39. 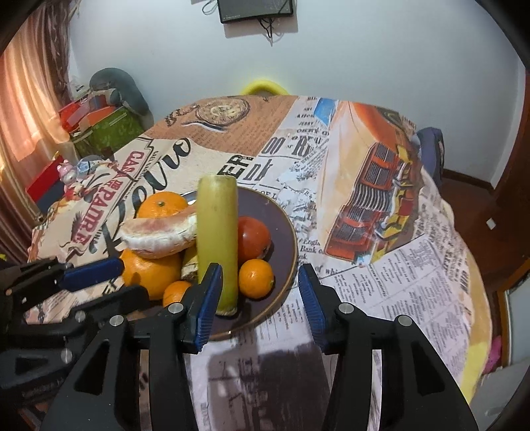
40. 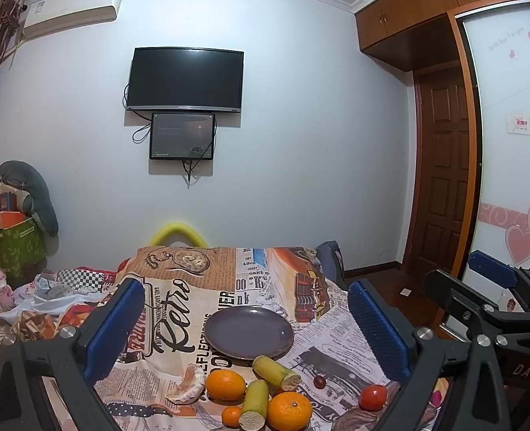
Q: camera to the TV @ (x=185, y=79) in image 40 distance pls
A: 128.2 centimetres
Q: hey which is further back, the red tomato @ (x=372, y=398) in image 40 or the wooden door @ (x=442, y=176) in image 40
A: the wooden door
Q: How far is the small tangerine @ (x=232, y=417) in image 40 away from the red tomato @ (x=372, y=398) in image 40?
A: 22.4 centimetres
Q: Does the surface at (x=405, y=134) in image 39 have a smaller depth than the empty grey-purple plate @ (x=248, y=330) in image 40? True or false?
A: true
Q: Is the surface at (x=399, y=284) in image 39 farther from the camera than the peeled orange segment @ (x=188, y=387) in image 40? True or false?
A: false
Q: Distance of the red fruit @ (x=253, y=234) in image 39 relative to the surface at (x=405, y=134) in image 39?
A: 40.9 centimetres
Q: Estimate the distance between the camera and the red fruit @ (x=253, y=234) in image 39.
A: 18.3 centimetres
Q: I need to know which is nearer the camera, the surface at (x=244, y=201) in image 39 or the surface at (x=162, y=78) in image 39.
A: the surface at (x=244, y=201) in image 39
